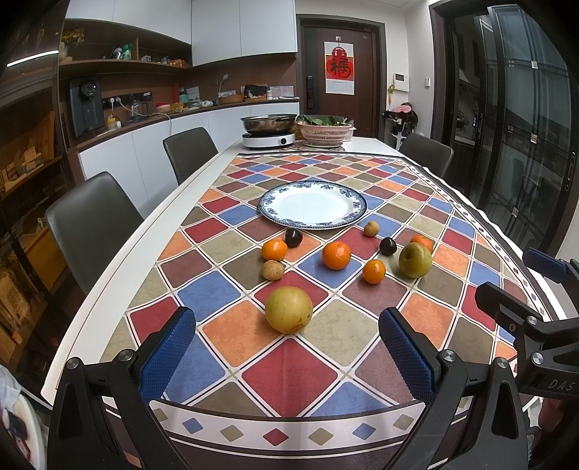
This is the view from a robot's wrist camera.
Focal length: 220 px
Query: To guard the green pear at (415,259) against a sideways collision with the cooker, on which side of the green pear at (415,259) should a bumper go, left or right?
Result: left
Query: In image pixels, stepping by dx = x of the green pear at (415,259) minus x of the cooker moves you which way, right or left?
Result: right
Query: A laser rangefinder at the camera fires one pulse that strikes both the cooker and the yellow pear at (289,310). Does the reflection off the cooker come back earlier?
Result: no
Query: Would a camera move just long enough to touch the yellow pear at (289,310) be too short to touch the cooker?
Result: yes
